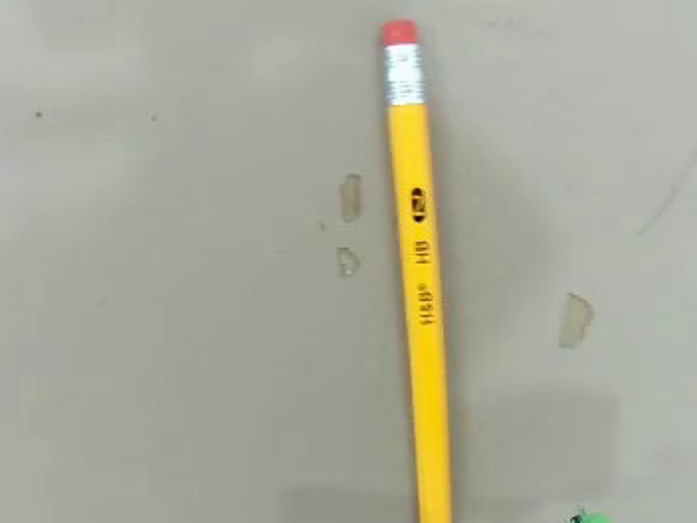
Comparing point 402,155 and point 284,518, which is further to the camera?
point 284,518

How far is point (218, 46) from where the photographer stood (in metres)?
0.15

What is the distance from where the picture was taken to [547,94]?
0.503 feet

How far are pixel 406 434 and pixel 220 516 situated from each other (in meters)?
0.05

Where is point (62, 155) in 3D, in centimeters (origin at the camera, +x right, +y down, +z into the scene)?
(-6.4, -2.5, 15.3)

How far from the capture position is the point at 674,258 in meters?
0.16

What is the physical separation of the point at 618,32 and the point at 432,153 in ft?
0.17

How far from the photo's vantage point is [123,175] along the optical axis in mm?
155

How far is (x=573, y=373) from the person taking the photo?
0.17 meters

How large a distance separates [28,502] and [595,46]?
180 millimetres

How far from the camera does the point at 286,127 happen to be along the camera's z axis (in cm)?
15.4

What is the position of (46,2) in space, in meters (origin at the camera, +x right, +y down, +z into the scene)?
(-0.067, -0.060, 0.147)

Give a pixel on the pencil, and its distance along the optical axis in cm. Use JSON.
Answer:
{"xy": [420, 365], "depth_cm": 15.8}

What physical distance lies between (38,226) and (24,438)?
0.180 feet

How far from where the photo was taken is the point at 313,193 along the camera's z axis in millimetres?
157

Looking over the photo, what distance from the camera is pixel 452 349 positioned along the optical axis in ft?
0.54

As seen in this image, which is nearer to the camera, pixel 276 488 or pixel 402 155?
pixel 402 155
